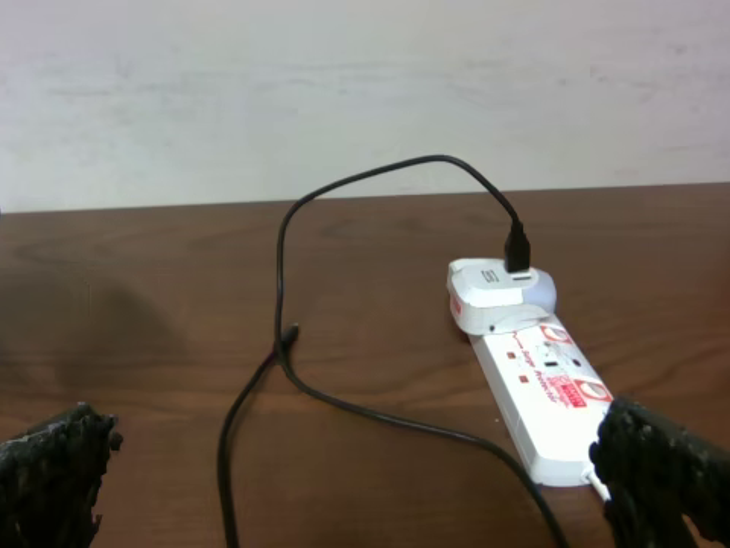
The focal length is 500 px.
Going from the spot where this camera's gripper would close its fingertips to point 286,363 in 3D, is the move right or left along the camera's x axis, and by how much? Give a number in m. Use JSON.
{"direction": "left", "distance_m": 0.053}

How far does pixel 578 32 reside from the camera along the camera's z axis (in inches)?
21.68

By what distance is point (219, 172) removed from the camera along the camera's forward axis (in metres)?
0.596

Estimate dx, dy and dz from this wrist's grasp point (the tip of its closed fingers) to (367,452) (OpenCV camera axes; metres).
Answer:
(0.006, 0.074, 0.205)

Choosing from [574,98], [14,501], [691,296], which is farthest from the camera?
[574,98]

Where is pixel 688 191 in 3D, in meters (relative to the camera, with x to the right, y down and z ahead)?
(0.409, -0.106, 0.641)

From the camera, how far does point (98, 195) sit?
59.6 cm

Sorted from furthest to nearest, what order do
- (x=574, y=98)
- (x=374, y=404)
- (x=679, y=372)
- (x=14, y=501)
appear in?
(x=574, y=98) → (x=679, y=372) → (x=374, y=404) → (x=14, y=501)

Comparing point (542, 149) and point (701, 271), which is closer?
point (701, 271)

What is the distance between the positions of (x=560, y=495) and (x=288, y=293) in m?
0.267

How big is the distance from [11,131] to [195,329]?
37.2 cm

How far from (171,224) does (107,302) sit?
6.23 inches

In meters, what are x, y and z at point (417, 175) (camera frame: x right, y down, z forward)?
(0.065, -0.123, 0.623)

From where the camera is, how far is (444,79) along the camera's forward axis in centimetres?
56.4

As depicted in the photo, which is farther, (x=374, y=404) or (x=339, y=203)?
(x=339, y=203)

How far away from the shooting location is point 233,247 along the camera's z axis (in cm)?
51.9

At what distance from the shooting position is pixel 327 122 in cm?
57.6

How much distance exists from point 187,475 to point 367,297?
0.211 m

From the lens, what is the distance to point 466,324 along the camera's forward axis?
0.354 metres

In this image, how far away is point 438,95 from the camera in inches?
22.48

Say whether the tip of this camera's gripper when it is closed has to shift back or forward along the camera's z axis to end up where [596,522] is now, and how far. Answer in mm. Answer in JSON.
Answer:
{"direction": "forward", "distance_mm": 166}

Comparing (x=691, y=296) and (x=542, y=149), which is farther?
(x=542, y=149)

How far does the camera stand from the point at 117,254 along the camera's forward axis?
50.8 centimetres

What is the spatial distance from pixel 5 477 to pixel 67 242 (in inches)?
21.50

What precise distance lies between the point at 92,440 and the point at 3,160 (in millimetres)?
631

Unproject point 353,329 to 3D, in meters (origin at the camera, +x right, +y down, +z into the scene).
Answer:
(-0.010, 0.045, 0.401)

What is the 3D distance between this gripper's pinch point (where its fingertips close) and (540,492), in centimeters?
22.5
